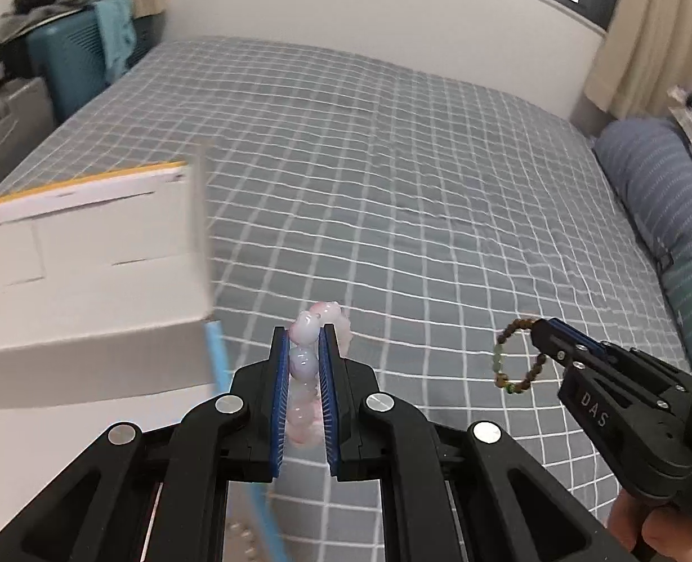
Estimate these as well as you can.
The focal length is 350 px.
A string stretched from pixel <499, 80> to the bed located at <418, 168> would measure 61.7 cm.
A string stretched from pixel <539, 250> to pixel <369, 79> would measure 61.8 cm.
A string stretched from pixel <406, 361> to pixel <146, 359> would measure 26.1 cm.
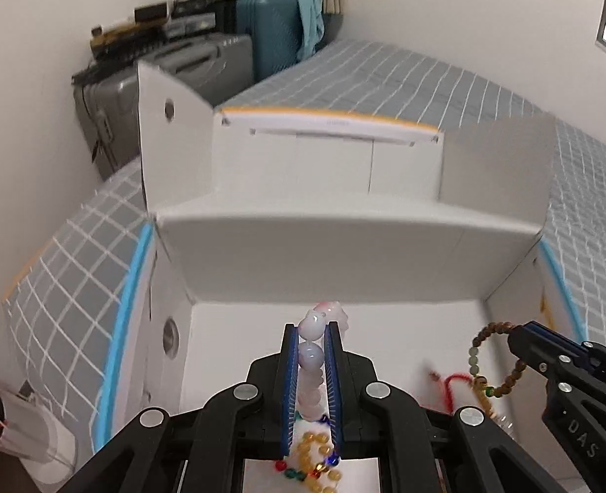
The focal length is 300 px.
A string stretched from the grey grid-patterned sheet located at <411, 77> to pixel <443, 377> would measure 88.8 cm.
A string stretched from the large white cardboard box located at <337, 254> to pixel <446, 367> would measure 15.9 cm.
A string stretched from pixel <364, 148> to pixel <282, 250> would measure 25.4 cm.
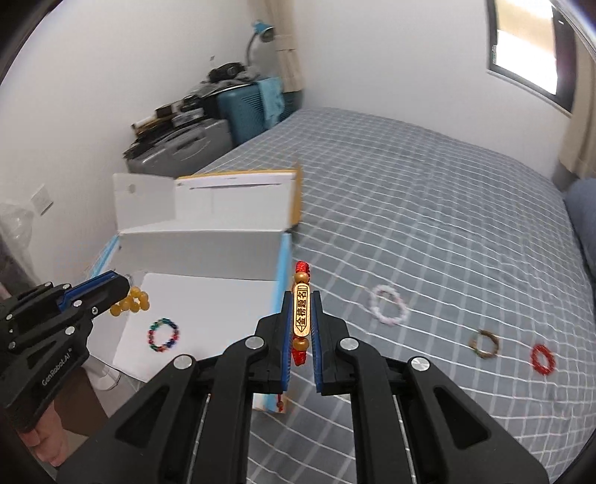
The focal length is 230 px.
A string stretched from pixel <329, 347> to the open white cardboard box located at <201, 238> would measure 31.1 cm.
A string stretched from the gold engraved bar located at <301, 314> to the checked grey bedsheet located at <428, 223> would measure 51.7 cm.
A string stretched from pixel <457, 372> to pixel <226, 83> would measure 127.2 cm.
